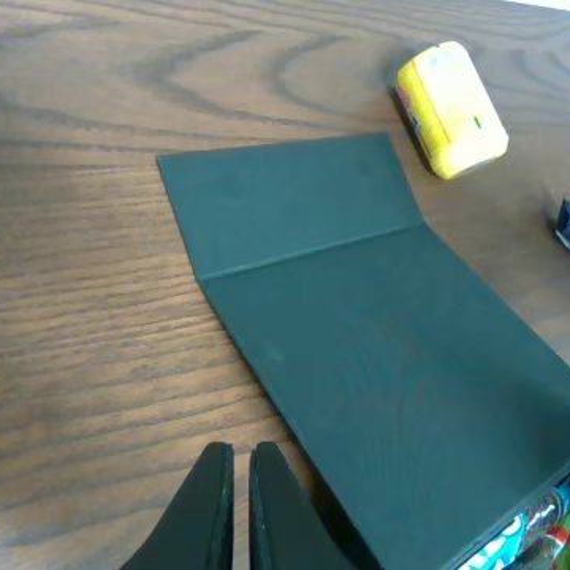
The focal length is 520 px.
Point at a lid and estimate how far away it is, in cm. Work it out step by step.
Position in the image: (444, 417)
Edges: (221, 152), (516, 510)
Size in pixels = √((516 − 221)² + (510 − 152)²) = 464 px
Physical size ≈ 25.2 cm
Distance = focal length × physical size ÷ size in pixels = 520 × 25.2 ÷ 464 = 28.2 cm
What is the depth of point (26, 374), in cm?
23.7
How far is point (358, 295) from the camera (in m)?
0.319
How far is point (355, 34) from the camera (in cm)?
42.2
